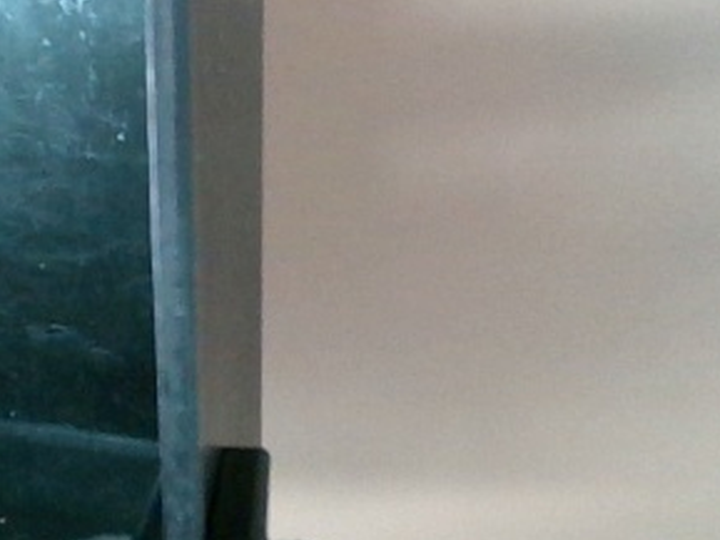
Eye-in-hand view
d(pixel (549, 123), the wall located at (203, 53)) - 0.240 metres
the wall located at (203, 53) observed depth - 0.111 metres
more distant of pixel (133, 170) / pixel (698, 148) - pixel (698, 148)
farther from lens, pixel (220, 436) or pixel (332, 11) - pixel (332, 11)
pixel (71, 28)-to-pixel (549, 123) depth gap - 0.136 metres
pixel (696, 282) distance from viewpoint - 0.356 metres
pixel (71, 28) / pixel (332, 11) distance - 0.136 metres
